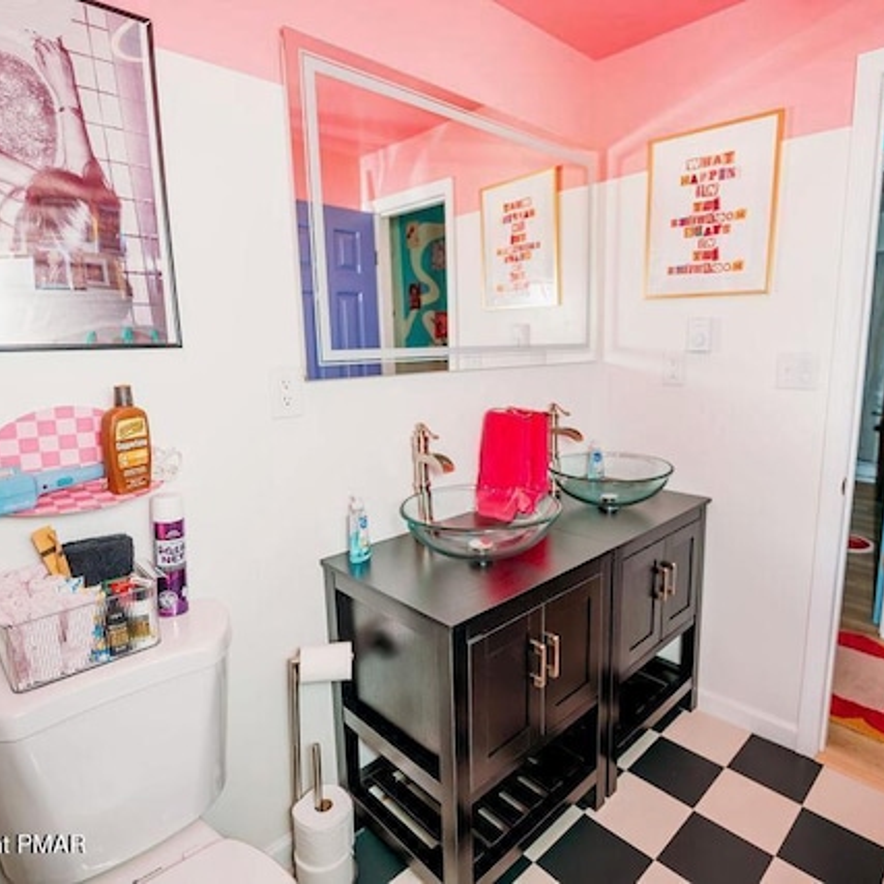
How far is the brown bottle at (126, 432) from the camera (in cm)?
107.8
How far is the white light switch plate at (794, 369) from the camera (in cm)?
177.9
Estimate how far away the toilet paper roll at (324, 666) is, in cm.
127.7
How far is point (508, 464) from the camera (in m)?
1.712
